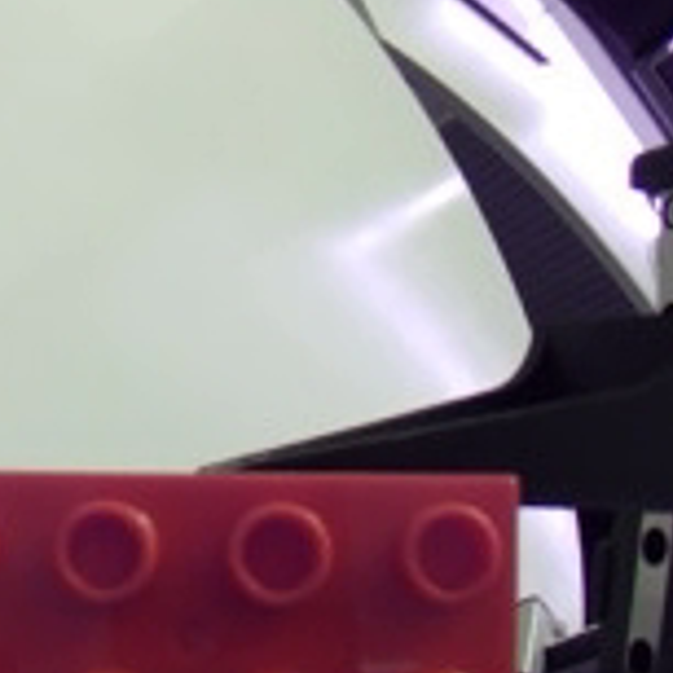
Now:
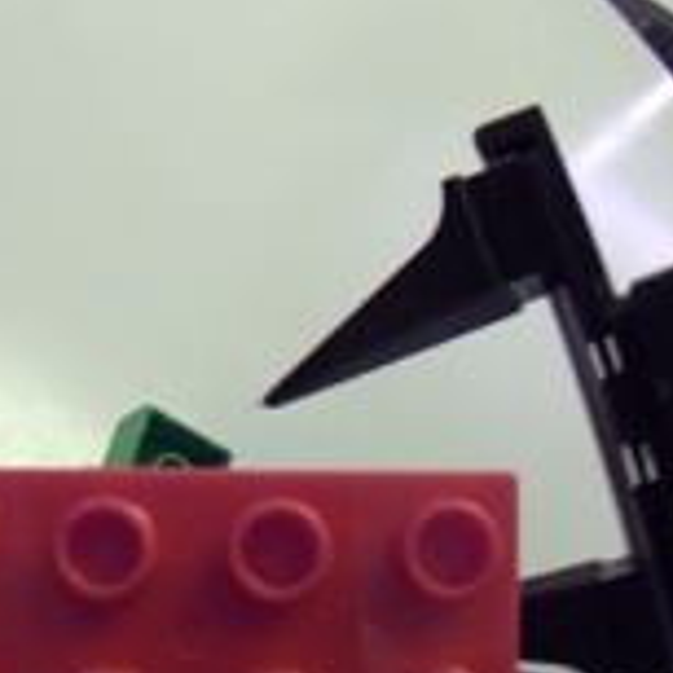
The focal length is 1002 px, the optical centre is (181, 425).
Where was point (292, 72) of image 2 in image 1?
[66, 123]
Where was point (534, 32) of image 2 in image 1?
[331, 115]
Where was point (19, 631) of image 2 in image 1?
moved
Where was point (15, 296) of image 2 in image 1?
out of view
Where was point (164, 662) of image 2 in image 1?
moved
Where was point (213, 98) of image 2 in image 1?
out of view
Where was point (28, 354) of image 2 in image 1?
out of view
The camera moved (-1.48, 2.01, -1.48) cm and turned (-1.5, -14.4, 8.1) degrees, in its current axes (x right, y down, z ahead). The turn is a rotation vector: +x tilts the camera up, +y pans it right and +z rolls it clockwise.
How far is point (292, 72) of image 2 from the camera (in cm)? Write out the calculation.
In image 1: (66, 123)
Lens distortion: too large to triangulate
Estimated depth ~ 46.9 cm
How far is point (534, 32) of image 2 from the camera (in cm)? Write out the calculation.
In image 1: (331, 115)
Lens distortion: too large to triangulate
Estimated depth ~ 65.0 cm
